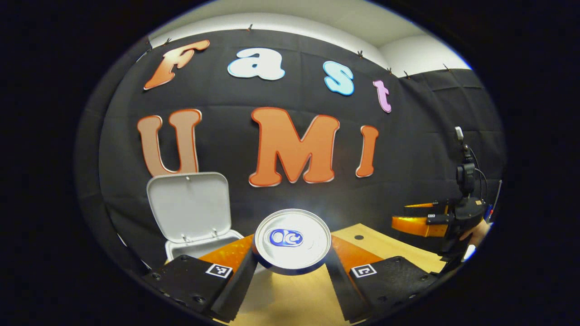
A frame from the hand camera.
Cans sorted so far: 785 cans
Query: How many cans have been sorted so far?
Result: 785 cans
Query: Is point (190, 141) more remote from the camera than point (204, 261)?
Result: Yes.
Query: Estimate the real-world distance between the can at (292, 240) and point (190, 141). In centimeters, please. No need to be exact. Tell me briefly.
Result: I'd say 50 cm.
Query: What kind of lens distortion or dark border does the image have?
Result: Fisheye distortion with black edges
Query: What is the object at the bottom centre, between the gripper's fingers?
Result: A drink can, seen from its top
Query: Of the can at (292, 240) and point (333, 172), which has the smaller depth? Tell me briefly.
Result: Should be the can at (292, 240).
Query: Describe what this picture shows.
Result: A gripper with orange fingers holds a drink can in front of a black curtain with colourful letters on it, with an open white bin to the left and another orange-fingered gripper to the right.
